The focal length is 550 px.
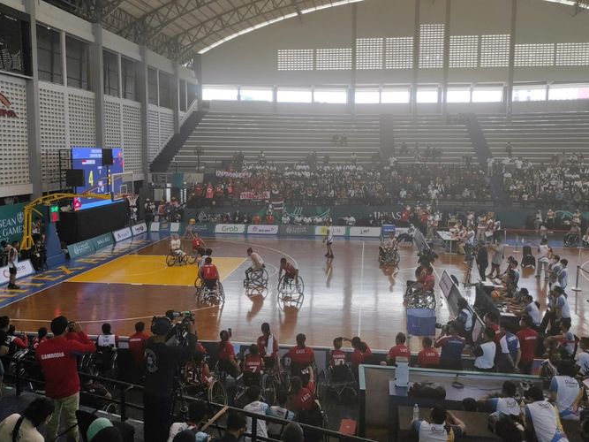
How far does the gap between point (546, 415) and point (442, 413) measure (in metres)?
1.25

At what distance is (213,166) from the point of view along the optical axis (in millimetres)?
42411

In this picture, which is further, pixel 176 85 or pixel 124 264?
pixel 176 85

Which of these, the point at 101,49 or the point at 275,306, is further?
the point at 101,49

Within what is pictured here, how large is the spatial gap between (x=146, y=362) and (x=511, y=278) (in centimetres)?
1290

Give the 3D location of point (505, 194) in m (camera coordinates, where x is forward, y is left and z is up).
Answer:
(36.11, -13.86, 1.77)

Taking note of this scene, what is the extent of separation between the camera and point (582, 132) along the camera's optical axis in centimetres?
4557

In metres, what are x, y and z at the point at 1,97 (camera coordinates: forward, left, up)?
(23.32, 12.31, 5.18)

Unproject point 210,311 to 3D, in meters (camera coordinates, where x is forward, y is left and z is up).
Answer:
(16.65, 2.53, -2.73)

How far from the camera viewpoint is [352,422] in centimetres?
838

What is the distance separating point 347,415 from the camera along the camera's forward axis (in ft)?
31.9

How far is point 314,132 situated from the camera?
4855 centimetres

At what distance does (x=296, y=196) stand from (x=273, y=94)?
63.8ft

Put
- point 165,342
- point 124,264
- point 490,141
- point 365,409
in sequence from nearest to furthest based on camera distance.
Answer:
point 165,342 < point 365,409 < point 124,264 < point 490,141

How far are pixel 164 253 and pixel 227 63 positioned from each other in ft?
96.4

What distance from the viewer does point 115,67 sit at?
34995 mm

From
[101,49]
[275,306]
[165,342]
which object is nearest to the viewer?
[165,342]

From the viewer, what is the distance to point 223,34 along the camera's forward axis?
49.3 metres

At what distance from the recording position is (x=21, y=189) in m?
25.1

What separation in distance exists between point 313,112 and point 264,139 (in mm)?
7158

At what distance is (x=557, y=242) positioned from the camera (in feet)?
98.8

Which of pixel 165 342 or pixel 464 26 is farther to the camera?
pixel 464 26

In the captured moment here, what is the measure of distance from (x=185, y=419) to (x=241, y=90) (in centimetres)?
4766
